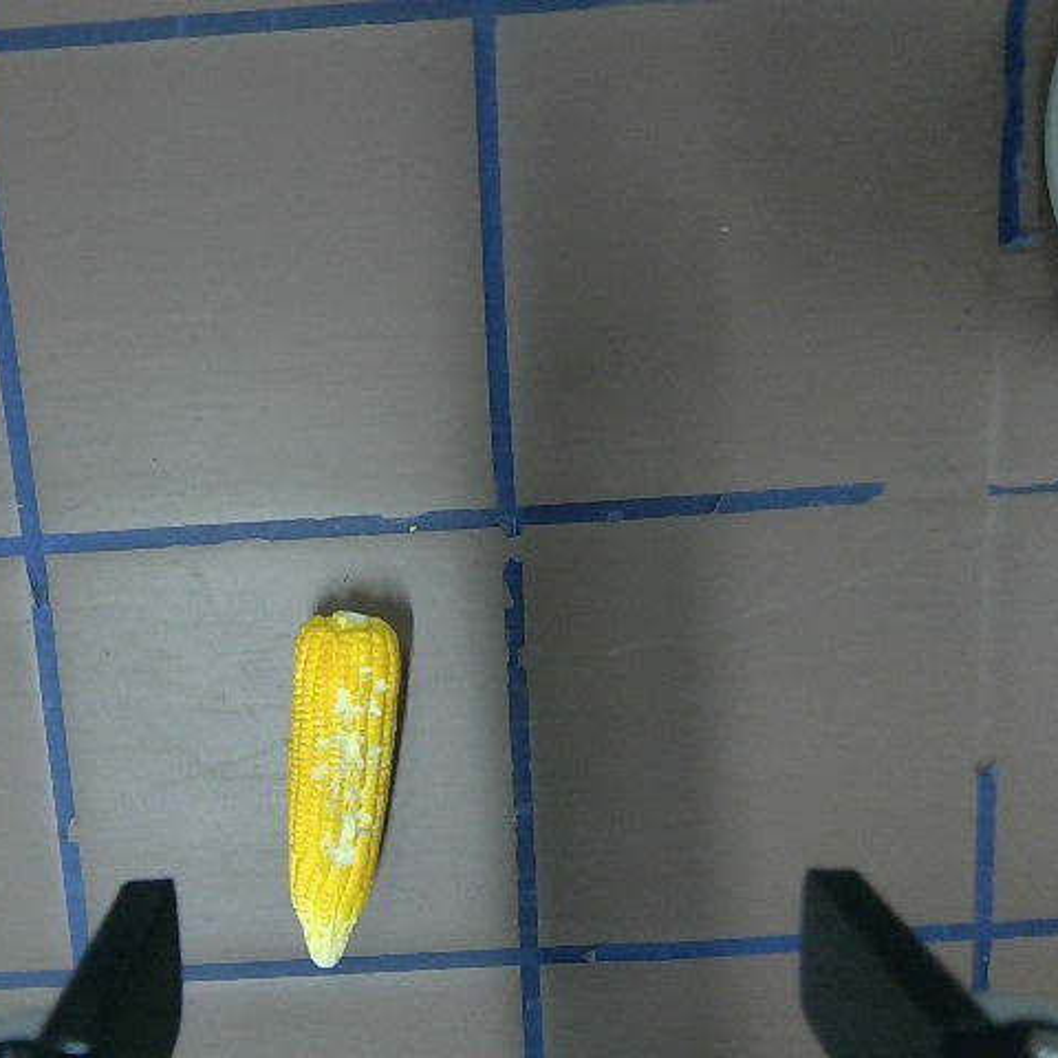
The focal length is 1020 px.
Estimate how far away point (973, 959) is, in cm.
53.8
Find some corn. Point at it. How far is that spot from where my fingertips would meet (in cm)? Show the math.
Where the fingertips would meet: at (481, 898), depth ≈ 16.0 cm
Corn: at (344, 655), depth ≈ 48.0 cm
Ahead = object depth − fingertip depth = 48.0 − 16.0 = 32.0 cm
Right of the fingertips ≈ -4.1 cm
Down from the fingertips ≈ 0.2 cm
Distance = √(ahead² + right² + down²) = √(32.0² + (-4.1)² + 0.2²) = 32.3 cm
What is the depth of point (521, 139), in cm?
47.0
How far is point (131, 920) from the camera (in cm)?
13.2
